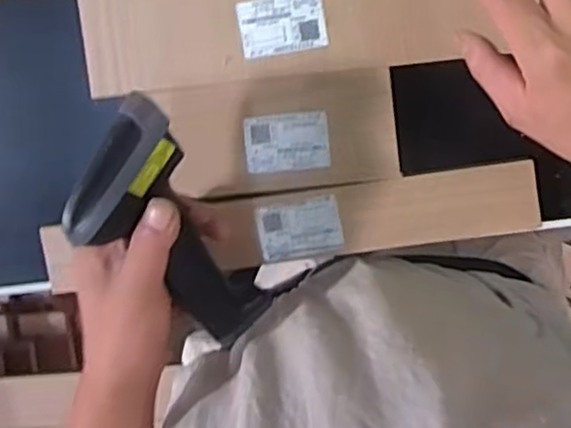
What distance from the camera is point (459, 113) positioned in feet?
1.557

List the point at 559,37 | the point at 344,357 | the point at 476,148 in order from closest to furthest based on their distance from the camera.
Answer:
the point at 559,37 < the point at 344,357 < the point at 476,148

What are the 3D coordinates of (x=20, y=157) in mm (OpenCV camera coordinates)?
(-207, -47, 569)

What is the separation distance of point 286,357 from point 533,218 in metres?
0.199

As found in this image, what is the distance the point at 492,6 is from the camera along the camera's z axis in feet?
1.151

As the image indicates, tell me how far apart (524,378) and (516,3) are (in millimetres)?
196

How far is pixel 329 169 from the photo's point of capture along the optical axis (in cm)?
49.8

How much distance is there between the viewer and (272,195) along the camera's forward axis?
0.510 metres

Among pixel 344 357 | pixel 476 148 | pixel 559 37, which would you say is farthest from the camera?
pixel 476 148

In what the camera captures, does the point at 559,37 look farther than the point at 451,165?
No

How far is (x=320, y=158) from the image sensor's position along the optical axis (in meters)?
0.496

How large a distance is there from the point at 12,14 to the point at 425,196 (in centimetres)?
34.4

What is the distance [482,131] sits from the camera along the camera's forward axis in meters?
0.475

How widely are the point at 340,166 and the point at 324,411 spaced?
0.602 ft

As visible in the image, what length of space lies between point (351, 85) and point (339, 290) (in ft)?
0.477

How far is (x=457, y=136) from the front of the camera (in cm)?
47.9

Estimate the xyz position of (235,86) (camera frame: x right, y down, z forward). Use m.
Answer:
(-0.035, -0.093, 0.495)

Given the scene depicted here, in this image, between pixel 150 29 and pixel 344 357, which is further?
pixel 150 29

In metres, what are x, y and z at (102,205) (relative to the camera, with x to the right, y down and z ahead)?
(-0.101, -0.006, 0.399)

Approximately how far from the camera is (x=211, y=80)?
1.627 ft

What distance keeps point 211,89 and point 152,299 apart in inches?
6.19

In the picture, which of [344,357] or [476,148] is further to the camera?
[476,148]

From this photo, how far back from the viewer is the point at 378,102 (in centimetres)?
48.2
